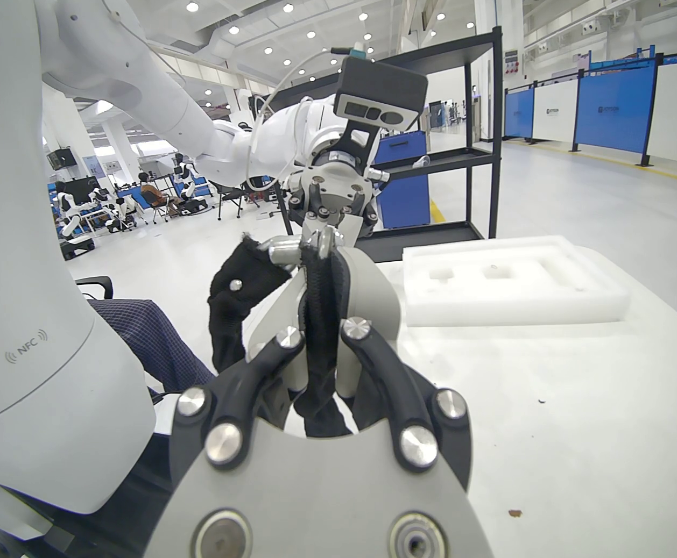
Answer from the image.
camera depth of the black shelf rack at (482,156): 0.8 meters
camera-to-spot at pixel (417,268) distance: 0.5 meters
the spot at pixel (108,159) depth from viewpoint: 4.6 meters
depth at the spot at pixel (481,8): 2.8 meters
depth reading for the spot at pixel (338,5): 4.3 meters
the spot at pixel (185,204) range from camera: 4.5 meters
